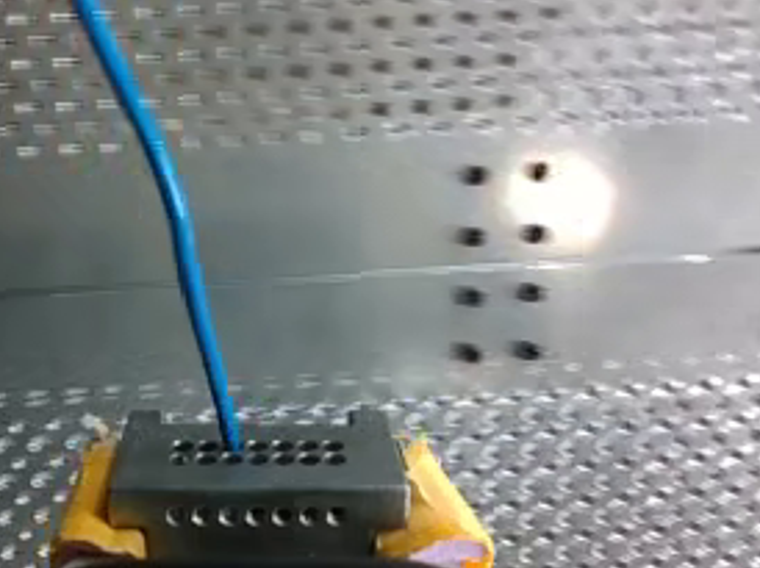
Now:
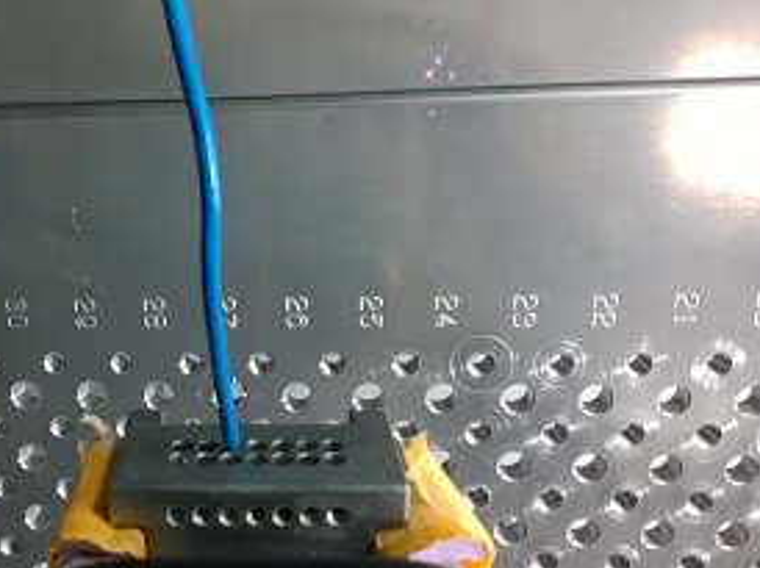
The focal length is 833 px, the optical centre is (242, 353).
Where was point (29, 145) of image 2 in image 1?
out of view
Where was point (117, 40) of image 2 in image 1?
out of view
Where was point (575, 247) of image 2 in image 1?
[55, 366]
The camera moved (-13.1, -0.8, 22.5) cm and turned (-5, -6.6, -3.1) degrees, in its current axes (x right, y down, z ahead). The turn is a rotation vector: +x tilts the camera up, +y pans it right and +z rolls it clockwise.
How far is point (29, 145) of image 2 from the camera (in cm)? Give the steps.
Same point in image 1: out of view, so can't triangulate
Estimated depth ≈ 22.2 cm
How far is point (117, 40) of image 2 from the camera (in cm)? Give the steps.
Same point in image 1: out of view, so can't triangulate
Estimated depth ≈ 21.2 cm
